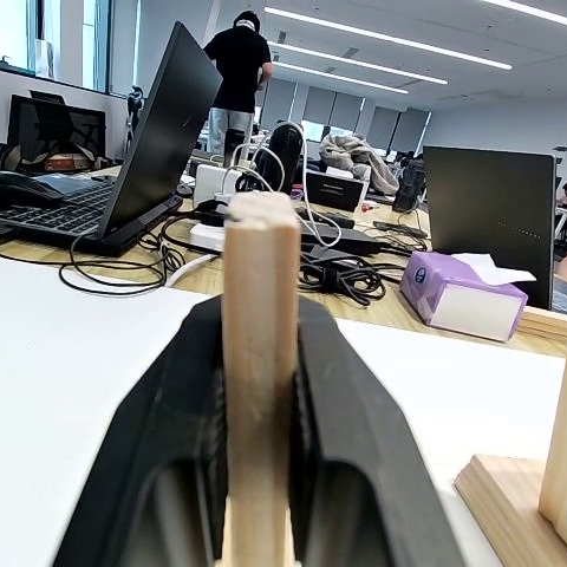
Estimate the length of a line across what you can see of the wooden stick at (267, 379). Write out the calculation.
True size ≈ 1.2 cm
Edge pixels: (225, 379), (292, 380)
Apparent size = √((292 − 225)² + (380 − 379)²) = 67 px
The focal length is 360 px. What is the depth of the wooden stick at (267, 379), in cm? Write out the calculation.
Depth = focal length × true size ÷ apparent size = 360 × 1.2 ÷ 67 = 6.4 cm
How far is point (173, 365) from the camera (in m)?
0.066
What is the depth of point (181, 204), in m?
0.773
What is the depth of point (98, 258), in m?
0.427
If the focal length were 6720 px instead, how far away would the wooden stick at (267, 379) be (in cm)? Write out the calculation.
Depth = focal length × true size ÷ apparent size = 6720 × 1.2 ÷ 67 = 120.4 cm
